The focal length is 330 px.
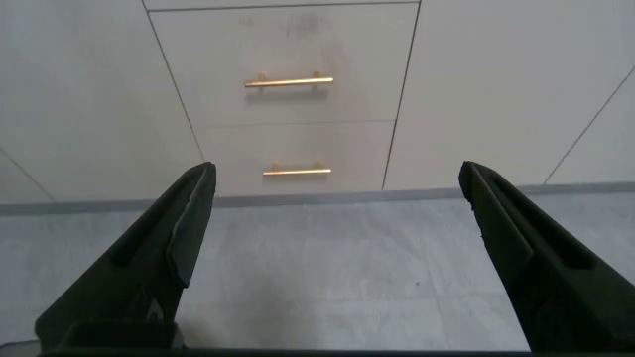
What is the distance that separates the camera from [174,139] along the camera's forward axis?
739 millimetres

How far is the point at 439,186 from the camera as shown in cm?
93.9

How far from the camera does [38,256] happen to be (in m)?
0.894

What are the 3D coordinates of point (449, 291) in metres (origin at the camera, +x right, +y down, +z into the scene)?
(0.321, 0.272, 0.771)

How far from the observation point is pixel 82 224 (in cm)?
95.4

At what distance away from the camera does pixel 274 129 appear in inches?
29.12

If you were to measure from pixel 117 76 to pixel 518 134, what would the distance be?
901 millimetres

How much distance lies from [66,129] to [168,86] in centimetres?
27.4

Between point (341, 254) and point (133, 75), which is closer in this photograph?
point (133, 75)

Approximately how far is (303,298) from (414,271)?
0.925 feet

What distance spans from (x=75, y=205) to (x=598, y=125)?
1.452m

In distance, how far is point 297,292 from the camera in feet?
2.574

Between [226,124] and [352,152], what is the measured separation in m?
0.314

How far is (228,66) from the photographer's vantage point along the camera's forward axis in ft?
1.993

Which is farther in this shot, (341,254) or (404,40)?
(341,254)

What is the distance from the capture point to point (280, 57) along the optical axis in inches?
23.63

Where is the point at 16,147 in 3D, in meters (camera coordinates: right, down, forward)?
(-0.685, -0.070, 0.734)

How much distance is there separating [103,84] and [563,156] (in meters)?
1.107

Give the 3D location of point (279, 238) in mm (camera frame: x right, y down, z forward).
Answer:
(-98, 162, 865)

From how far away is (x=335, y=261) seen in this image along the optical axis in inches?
32.19

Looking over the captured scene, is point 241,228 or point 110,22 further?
point 241,228
